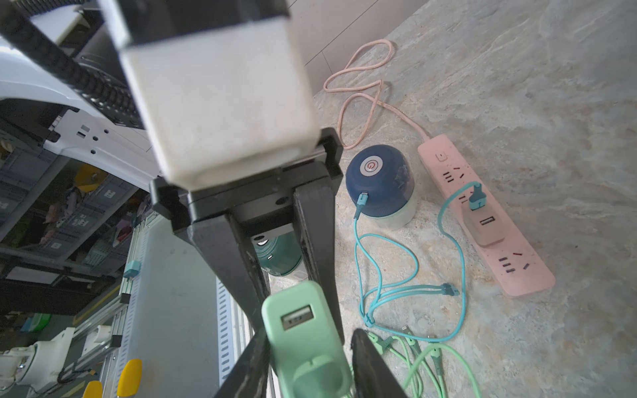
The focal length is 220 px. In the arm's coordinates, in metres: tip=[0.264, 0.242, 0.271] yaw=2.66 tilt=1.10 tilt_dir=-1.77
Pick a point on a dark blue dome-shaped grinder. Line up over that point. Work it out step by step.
Dark blue dome-shaped grinder: pixel (379, 172)
Spot straight below the gripper: (309, 338)
Offset right in the picture ~ 0.023 m
Offset up in the picture ~ 0.182 m
Picture right, in the arm's axes = (cos(yaw), sin(yaw)) = (cos(2.66), sin(2.66)) = (-0.886, 0.463)
Picture up, in the arm's axes = (-sin(yaw), cos(yaw)) = (-0.463, -0.886)
Move = offset right * picture right + offset up * picture up = 0.023 * (-0.886, 0.463) + 0.182 * (-0.463, -0.886) = (-0.105, -0.151) m
Goal = tip + move = (0.264, 0.242) + (-0.105, -0.151) = (0.159, 0.091) m
Distance to move = sqrt((-0.105)**2 + (-0.151)**2) = 0.184 m
Lined up to begin with (within 0.02 m)? 0.184 >= 0.02, so no
